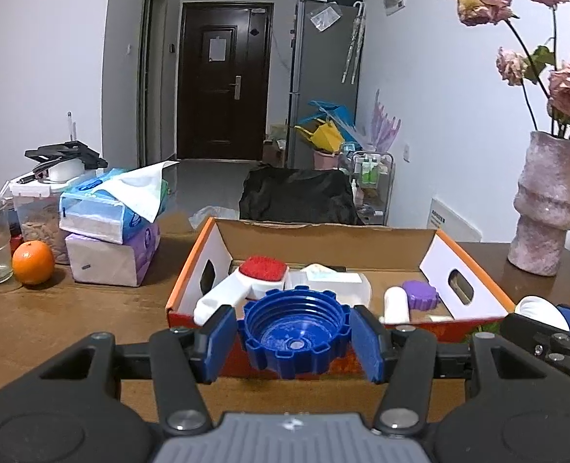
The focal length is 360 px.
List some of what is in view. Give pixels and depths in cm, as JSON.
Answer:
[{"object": "small white cylinder", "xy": [396, 306], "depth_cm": 38.9}, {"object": "orange-edged cardboard box", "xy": [471, 284], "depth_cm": 38.9}, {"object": "purple scalloped plastic lid", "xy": [420, 295], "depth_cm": 42.5}, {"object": "blue ribbed plastic screw cap", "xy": [296, 330], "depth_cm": 16.3}]

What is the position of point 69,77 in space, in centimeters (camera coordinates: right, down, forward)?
(-161.4, -113.7, 219.3)

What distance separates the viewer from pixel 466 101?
122.7 centimetres

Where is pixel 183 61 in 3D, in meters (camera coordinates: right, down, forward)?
(-1.320, -2.182, 4.214)

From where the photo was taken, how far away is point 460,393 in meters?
0.291

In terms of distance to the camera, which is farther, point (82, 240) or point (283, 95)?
point (283, 95)

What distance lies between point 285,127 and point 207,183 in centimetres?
137.2

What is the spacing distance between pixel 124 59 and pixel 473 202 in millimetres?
2830

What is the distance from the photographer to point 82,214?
0.403 m

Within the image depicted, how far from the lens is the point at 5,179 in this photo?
7.858 ft

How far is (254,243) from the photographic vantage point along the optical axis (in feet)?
1.654

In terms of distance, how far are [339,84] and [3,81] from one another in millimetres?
2851

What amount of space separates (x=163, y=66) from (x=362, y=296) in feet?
13.536

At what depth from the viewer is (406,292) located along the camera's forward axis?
0.433 m

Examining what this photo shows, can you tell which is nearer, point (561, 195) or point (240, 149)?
point (561, 195)

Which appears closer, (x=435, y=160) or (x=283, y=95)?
(x=435, y=160)

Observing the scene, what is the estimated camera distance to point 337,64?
277.7 cm

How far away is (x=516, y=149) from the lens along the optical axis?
0.935m
